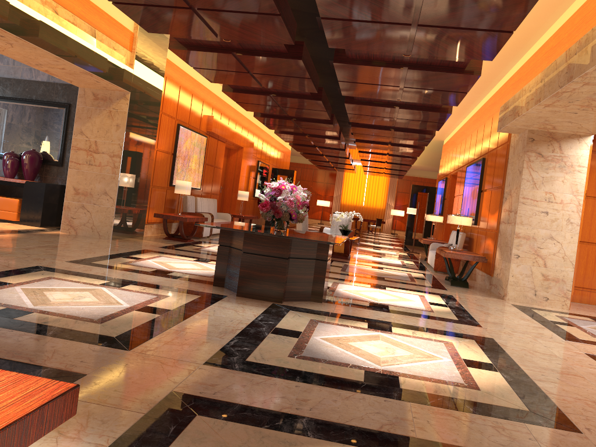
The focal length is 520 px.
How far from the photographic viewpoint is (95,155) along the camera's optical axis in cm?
957

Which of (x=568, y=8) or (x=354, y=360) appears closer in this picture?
(x=354, y=360)

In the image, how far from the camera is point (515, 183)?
333 inches

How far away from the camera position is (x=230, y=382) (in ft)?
10.0

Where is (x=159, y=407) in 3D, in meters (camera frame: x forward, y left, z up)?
(2.58, 0.69, -1.02)

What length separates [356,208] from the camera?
33.0 m

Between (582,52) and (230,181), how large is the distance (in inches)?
518

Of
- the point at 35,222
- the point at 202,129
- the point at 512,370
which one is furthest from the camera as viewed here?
the point at 202,129

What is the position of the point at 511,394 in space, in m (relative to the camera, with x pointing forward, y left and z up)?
(3.51, -1.45, -1.30)

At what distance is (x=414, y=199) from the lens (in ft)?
69.4

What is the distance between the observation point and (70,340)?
11.3 feet

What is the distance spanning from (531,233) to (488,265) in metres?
1.50

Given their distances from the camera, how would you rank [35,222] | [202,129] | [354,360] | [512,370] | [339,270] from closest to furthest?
1. [354,360]
2. [512,370]
3. [339,270]
4. [35,222]
5. [202,129]

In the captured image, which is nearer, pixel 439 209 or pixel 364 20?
pixel 364 20

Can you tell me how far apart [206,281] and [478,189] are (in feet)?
22.9

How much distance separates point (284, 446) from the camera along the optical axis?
7.67 feet

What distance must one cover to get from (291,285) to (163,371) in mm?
2799

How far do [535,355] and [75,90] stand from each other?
987cm

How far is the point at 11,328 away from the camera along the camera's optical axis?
3.53 m

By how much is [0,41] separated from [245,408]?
6437 millimetres

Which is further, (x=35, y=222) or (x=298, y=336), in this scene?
(x=35, y=222)

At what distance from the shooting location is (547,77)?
246 inches

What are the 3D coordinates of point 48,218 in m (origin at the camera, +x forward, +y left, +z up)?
(10.22, 4.94, -0.31)
